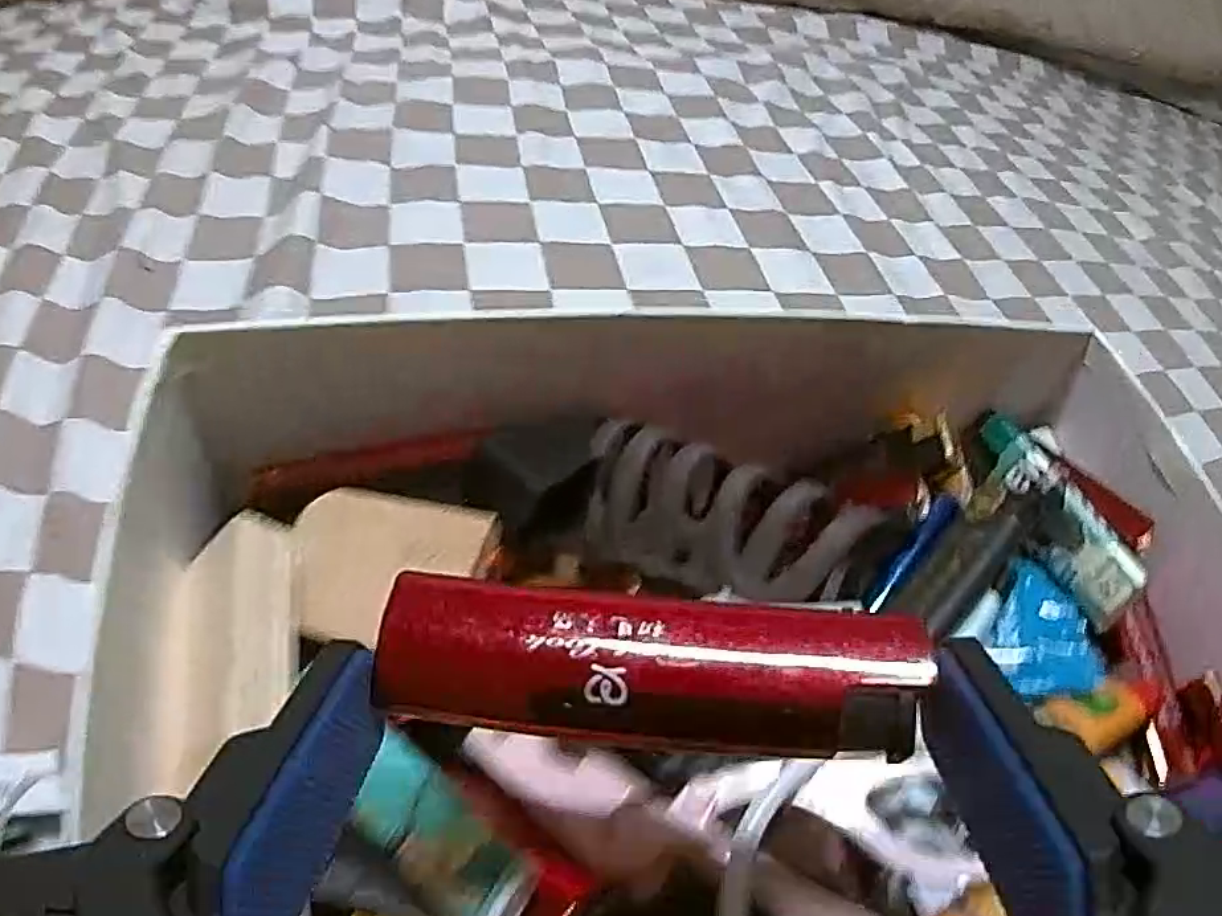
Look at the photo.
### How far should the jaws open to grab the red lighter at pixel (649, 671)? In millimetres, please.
21 mm

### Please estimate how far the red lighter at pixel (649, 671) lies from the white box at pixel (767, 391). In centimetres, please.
15.3 cm

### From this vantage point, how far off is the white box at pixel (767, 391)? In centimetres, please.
24.9 cm

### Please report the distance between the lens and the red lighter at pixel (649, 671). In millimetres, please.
108 mm

